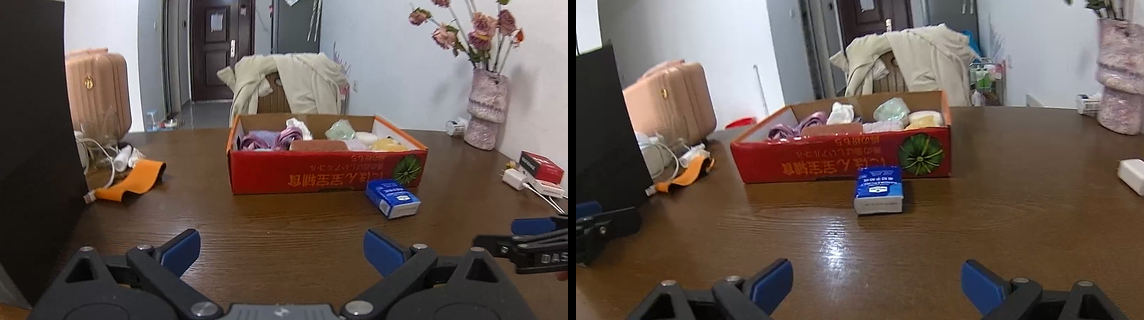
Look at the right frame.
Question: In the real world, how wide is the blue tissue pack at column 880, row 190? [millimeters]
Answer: approximately 54 millimeters

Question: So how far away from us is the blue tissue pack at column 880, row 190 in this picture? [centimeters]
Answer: approximately 32.5 centimeters

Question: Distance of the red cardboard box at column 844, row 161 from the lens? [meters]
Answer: approximately 0.389 meters

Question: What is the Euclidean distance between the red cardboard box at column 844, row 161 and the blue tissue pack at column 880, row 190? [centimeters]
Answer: approximately 8.8 centimeters

